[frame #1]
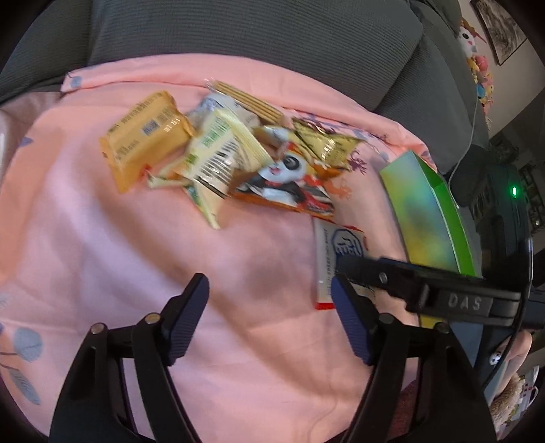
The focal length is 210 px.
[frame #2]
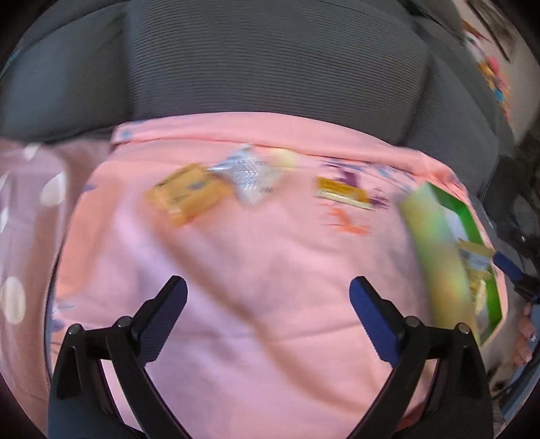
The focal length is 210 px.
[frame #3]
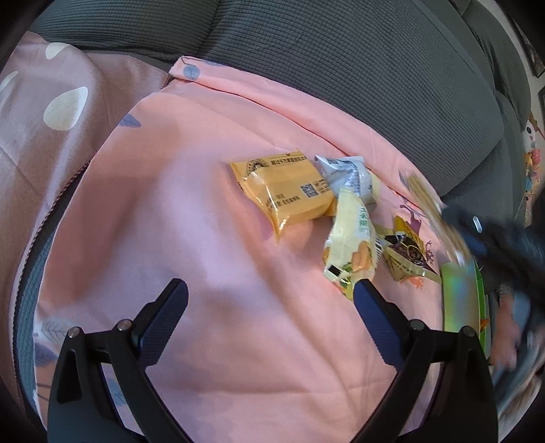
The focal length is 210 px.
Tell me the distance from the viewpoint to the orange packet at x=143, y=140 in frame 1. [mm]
It's roughly 139 millimeters from the lens.
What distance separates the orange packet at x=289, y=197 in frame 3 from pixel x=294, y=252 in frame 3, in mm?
Around 46 millimeters, point to point.
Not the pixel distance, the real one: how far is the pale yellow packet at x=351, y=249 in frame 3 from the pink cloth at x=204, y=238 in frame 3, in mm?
Approximately 110 millimeters.
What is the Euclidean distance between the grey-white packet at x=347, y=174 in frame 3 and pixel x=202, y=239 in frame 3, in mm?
approx 149 millimeters
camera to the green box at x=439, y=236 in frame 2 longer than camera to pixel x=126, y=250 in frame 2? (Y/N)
Y
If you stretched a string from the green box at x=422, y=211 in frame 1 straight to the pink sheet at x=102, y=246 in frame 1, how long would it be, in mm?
Estimated: 351 millimeters.
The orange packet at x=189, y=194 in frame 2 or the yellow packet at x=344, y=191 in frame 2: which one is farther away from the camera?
The yellow packet, by depth.
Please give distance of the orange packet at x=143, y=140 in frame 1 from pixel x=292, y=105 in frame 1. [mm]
Approximately 235 millimeters.
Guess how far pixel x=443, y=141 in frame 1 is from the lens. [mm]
The camera is 528 millimeters from pixel x=443, y=141 in frame 1.
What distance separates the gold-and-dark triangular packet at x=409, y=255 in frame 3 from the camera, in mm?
Roughly 198 millimeters.
